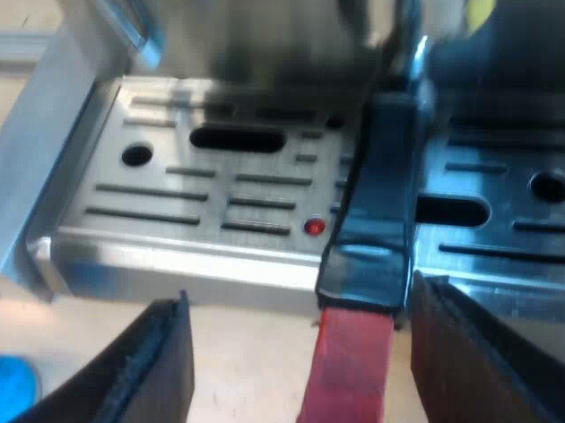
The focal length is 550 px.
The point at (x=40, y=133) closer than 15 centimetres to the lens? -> no
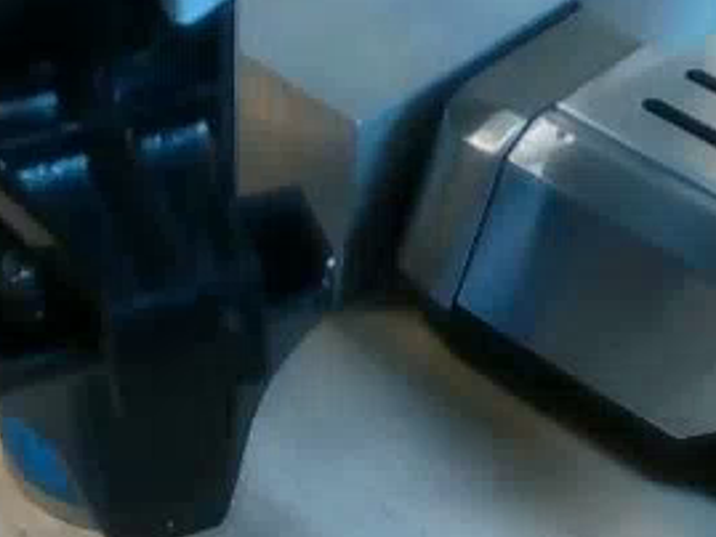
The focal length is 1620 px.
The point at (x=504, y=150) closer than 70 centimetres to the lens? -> yes
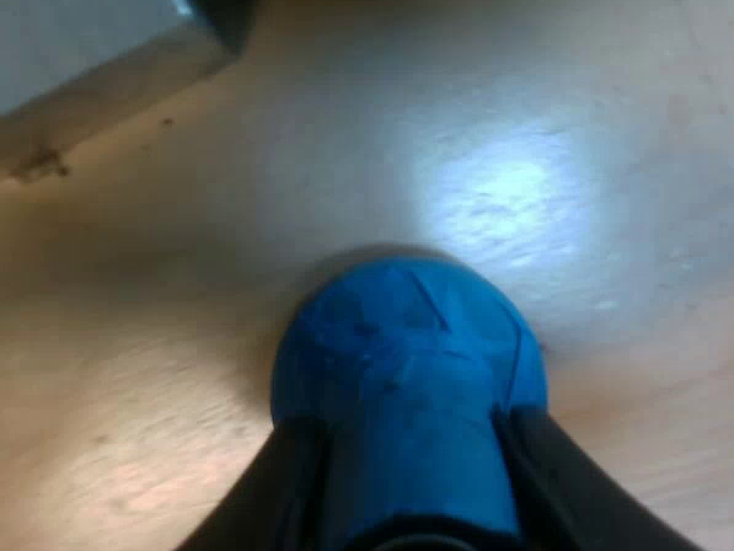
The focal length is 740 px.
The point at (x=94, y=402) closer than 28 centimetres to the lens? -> yes
